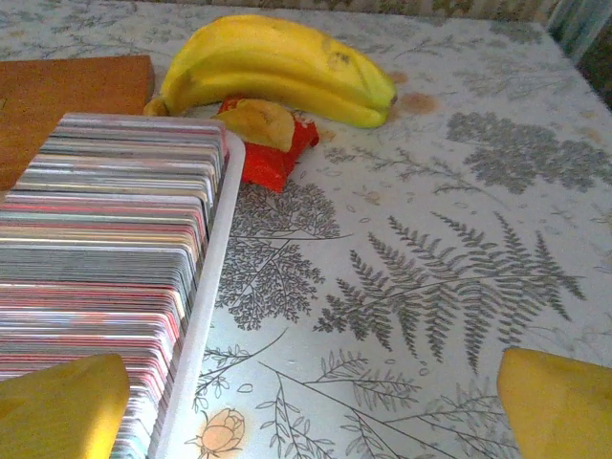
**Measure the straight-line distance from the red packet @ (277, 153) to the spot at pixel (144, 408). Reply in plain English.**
The segment joining the red packet @ (277, 153) and the spot at pixel (144, 408) has a length of 15.4 cm.

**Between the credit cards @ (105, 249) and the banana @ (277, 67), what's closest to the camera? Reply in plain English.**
In the comparison between the credit cards @ (105, 249) and the banana @ (277, 67), the closer to the camera is the credit cards.

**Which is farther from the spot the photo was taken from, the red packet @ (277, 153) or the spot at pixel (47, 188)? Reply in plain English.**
When the red packet @ (277, 153) and the spot at pixel (47, 188) are compared by camera distance, the farther is the red packet @ (277, 153).

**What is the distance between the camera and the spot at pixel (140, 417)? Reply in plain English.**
The camera sees the spot at pixel (140, 417) at a depth of 11.5 cm.

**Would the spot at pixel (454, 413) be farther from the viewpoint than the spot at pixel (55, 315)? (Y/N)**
Y

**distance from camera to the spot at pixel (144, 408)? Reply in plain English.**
From the viewpoint of this photo, the spot at pixel (144, 408) is 11.7 cm away.

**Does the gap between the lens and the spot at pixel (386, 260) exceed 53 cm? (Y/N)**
N

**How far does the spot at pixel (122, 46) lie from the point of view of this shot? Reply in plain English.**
From the lens, the spot at pixel (122, 46) is about 33.5 cm away.

